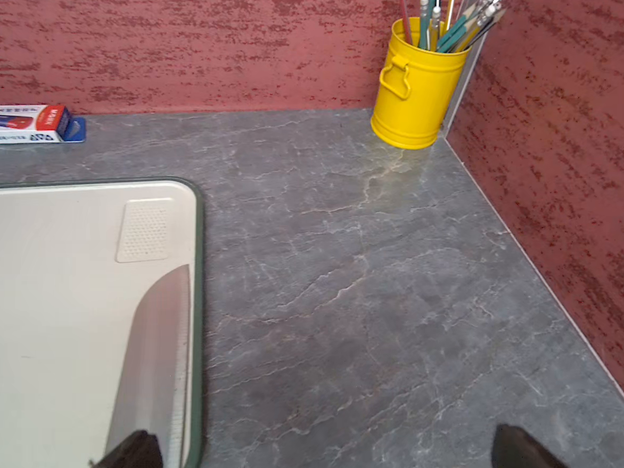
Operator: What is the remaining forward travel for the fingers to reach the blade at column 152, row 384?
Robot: 4.8 in
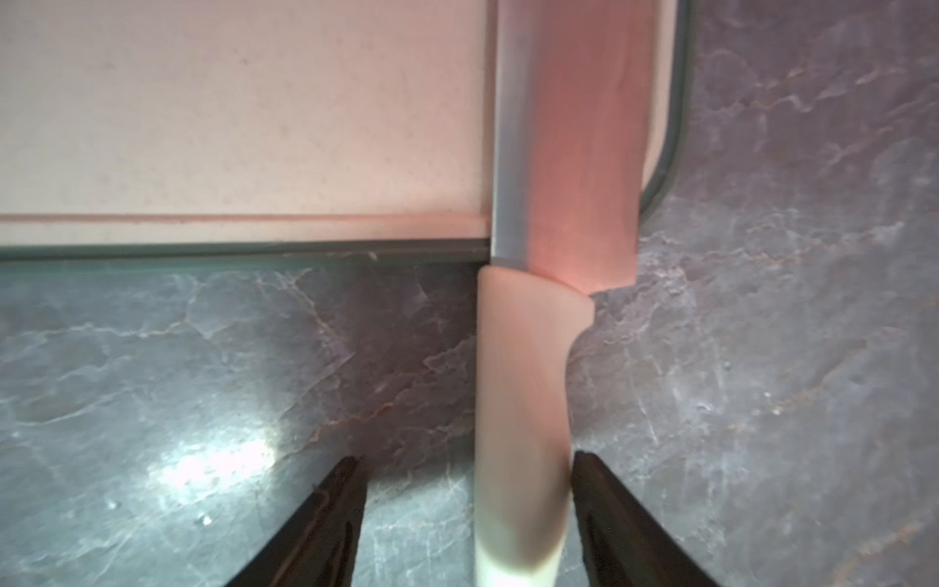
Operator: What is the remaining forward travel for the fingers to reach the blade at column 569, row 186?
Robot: 1.2 in
